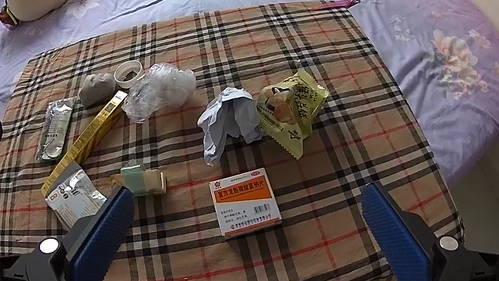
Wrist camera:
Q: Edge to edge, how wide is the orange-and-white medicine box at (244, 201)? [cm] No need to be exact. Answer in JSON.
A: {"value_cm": 5}
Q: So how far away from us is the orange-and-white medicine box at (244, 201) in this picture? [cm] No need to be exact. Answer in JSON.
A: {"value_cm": 22}
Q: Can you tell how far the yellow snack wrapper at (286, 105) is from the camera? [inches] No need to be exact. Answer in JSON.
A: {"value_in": 9}
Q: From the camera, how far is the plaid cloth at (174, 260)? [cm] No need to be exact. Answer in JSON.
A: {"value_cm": 20}
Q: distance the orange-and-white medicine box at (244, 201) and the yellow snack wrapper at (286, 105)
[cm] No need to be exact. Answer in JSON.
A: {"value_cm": 9}
